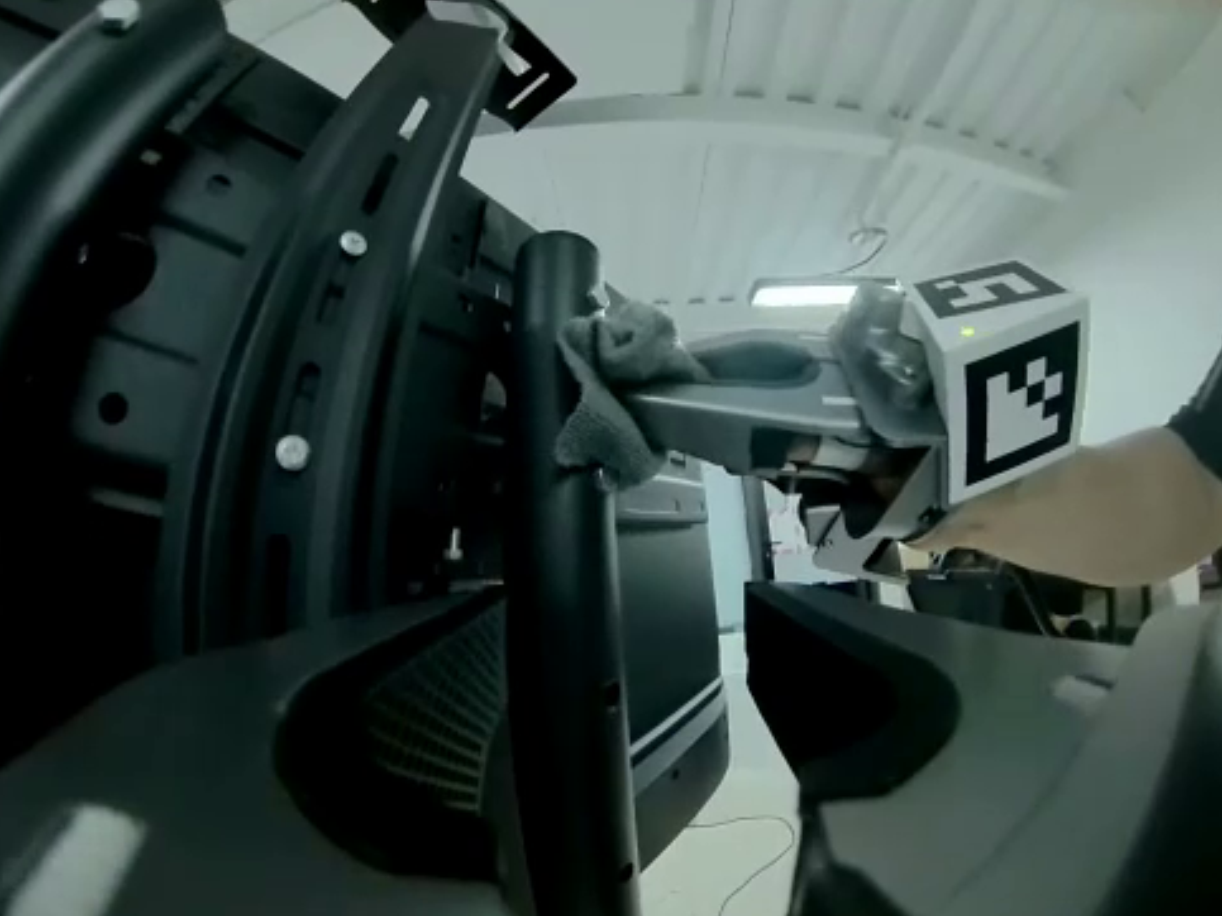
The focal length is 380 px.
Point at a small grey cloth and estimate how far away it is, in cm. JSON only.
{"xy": [626, 347], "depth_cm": 15.6}
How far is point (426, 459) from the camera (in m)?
0.152
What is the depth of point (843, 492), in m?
0.159
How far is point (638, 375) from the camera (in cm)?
16.0
